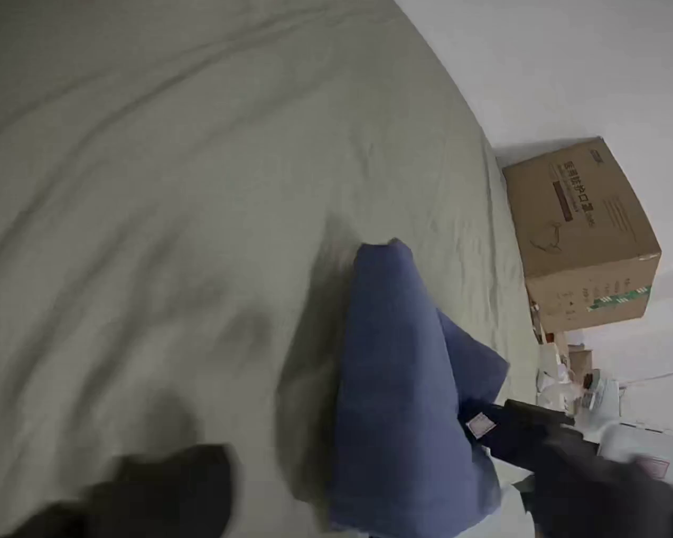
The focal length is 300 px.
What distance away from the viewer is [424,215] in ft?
1.014

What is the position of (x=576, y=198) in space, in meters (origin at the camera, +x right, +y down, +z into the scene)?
(0.852, -0.297, 0.845)

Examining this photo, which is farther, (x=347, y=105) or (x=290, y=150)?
(x=347, y=105)

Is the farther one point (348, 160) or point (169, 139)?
point (348, 160)

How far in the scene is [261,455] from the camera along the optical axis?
0.378ft

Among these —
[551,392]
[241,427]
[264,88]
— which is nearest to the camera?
[241,427]

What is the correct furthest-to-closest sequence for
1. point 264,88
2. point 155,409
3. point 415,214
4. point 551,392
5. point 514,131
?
point 514,131 > point 551,392 > point 415,214 > point 264,88 > point 155,409

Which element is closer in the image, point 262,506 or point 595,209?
point 262,506

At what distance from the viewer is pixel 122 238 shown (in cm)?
10.1

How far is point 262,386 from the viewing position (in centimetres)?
12.8

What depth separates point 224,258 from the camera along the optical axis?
13.3 centimetres

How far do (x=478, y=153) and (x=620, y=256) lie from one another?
56.0cm

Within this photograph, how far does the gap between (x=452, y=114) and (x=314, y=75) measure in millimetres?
513

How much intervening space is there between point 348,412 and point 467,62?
1.133 m

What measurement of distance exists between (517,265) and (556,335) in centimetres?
69.1

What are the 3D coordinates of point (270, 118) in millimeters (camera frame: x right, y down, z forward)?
(-44, -96, 177)

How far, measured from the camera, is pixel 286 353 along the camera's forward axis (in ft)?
0.469

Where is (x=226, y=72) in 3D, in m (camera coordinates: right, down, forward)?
(-0.072, -0.124, 0.158)

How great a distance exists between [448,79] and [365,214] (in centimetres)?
83.0

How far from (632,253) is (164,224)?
109.3 centimetres

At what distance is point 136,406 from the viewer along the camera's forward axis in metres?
0.087

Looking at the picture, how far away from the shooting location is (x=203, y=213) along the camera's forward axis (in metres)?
0.131

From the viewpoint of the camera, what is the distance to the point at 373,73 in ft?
1.062
